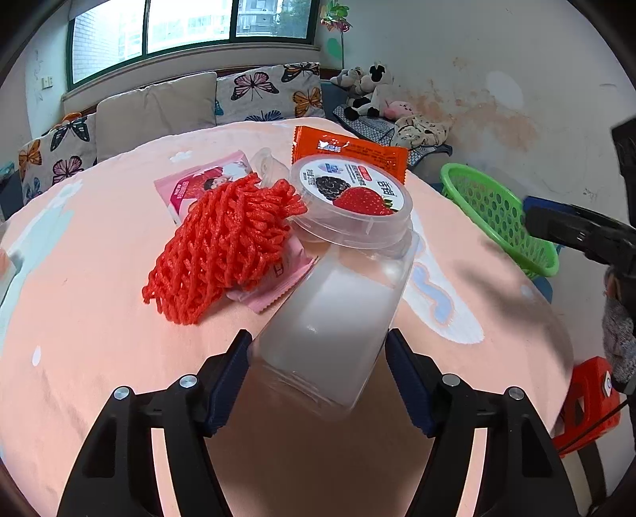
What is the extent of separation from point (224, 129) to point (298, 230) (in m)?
0.410

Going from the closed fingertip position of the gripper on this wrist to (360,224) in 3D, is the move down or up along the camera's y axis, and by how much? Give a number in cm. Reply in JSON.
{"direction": "up", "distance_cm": 6.0}

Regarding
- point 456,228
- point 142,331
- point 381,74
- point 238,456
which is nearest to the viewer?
point 238,456

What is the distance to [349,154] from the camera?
0.193 meters

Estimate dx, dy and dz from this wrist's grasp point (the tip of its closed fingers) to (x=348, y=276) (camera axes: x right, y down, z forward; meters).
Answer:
(0.024, -0.030, 0.052)

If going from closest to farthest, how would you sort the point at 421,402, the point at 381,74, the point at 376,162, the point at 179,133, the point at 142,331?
the point at 421,402 < the point at 142,331 < the point at 376,162 < the point at 179,133 < the point at 381,74

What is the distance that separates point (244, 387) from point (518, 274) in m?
0.300

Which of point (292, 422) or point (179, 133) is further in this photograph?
point (179, 133)

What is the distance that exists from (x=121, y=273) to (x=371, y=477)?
23.5 centimetres

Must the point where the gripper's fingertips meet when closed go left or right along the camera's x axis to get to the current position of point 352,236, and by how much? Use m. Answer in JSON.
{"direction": "right", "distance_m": 0.020}

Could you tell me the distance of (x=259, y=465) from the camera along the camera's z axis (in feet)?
0.308

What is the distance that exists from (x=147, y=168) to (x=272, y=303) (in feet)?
1.079

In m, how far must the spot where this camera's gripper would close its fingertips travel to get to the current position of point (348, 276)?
0.065

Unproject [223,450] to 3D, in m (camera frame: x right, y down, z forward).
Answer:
(-0.049, 0.094, 0.096)

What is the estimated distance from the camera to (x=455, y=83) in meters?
0.739

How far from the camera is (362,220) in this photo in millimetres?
132

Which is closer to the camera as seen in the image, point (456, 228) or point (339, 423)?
point (339, 423)

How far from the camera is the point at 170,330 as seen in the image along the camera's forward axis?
0.456 ft

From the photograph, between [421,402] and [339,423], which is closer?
[421,402]

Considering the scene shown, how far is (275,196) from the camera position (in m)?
0.122

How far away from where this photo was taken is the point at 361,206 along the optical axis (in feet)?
0.454

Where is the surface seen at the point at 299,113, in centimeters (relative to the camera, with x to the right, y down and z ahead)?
(-8.4, -75.3, 100.0)

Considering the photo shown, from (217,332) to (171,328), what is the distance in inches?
1.33

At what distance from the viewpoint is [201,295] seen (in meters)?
0.123

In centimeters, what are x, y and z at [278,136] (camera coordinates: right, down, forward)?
(-7.0, -24.1, 38.9)

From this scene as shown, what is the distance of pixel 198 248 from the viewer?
0.107 meters

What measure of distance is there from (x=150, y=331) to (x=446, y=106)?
1.313 metres
